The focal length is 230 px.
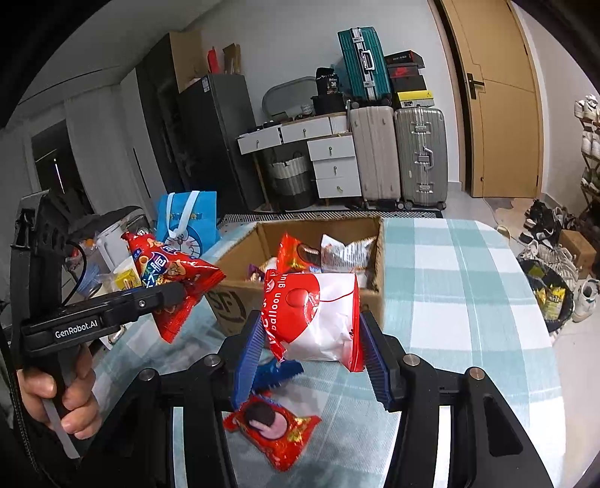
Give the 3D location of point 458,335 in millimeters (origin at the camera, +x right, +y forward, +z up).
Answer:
(199, 251, -103)

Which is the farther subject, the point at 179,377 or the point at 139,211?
the point at 139,211

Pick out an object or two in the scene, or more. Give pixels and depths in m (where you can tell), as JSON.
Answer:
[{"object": "blue wrapper", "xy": [278, 372], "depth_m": 0.217}, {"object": "small red cookie pack", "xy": [272, 428], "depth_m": 0.181}, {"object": "trash bin", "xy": [551, 297]}, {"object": "box", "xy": [300, 229], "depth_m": 0.378}, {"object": "table", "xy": [469, 285], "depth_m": 0.318}]

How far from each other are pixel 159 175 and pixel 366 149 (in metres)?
3.310

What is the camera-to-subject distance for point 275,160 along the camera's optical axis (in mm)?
2542

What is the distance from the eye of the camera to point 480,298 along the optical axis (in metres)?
0.287

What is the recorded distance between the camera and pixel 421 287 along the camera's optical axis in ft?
1.135

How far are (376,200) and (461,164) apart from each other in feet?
3.712

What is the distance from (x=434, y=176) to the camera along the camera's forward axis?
4.917 feet

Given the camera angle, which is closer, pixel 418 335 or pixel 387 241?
pixel 418 335

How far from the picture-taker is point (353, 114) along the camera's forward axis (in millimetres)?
1491

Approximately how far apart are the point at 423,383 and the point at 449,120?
254.8cm

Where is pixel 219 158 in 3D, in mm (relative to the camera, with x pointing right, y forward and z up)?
(-1038, 2282, 1145)

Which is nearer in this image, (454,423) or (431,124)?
(454,423)

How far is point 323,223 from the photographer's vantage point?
1.186 feet

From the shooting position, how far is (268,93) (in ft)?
6.938

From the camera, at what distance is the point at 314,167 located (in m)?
1.918

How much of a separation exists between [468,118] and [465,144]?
0.311m
